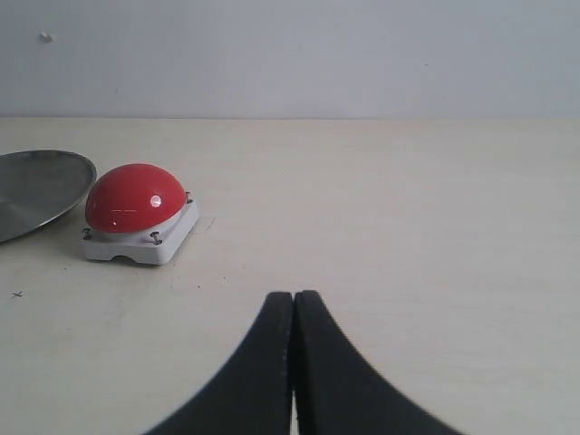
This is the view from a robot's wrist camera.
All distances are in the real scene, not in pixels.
Input: What distance is there between pixel (566, 366) and pixel (81, 243)?
Output: The 3D distance between pixel (566, 366) and pixel (81, 243) comes to 16.7 inches.
Input: Is there a red button in view? Answer yes or no.
Output: yes
